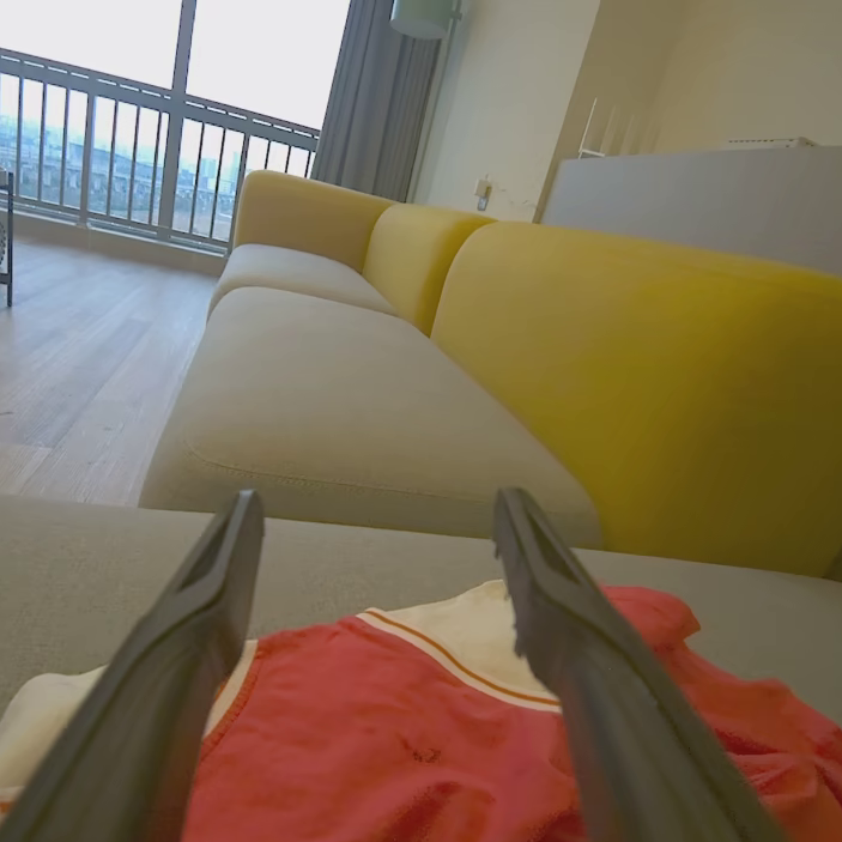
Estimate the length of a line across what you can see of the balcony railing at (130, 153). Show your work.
Actual size ~ 70.5 cm
Edges: (113, 226), (148, 85)
Apparent size = sqrt((148 - 113)**2 + (226 - 85)**2) = 145 px
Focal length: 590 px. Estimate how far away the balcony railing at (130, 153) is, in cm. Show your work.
Depth = focal length * actual size / apparent size = 590 * 70.5 / 145 = 286.9 cm
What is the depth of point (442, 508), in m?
0.655
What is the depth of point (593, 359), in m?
0.833
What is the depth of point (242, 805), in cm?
21.3
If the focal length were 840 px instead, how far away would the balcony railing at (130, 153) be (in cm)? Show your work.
Depth = focal length * actual size / apparent size = 840 * 70.5 / 145 = 408.4 cm
